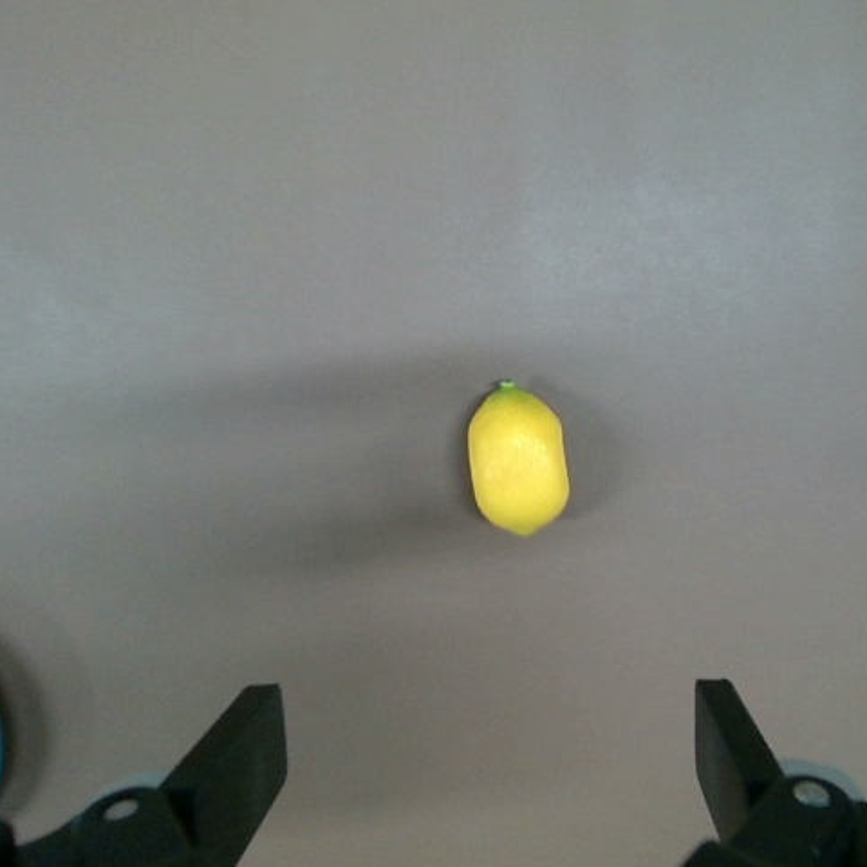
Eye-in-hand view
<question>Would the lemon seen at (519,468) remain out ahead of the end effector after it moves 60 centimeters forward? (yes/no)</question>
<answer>no</answer>
